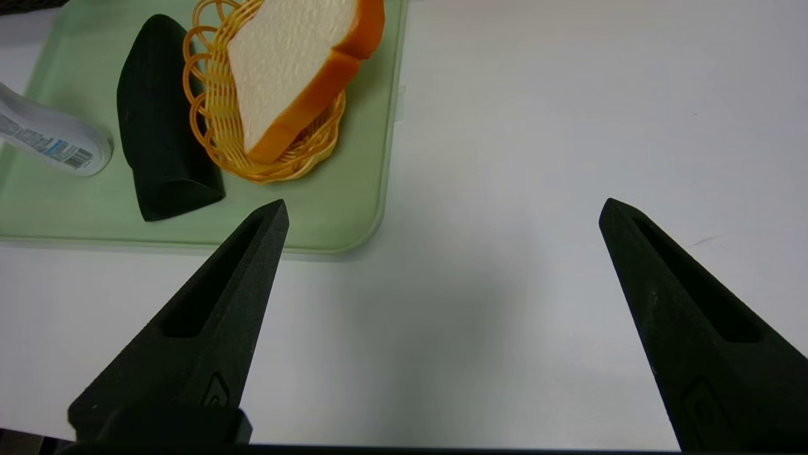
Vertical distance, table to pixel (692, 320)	17.9 centimeters
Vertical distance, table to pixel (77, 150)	3.0 centimeters
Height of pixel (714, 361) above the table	18.3 centimeters
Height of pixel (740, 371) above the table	18.7 centimeters
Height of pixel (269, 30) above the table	6.5 centimeters
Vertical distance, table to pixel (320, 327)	0.0 centimeters
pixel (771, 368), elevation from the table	18.5 centimeters
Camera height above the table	26.6 centimeters
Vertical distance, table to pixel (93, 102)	0.0 centimeters
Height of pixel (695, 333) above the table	17.9 centimeters
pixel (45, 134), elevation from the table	5.5 centimeters
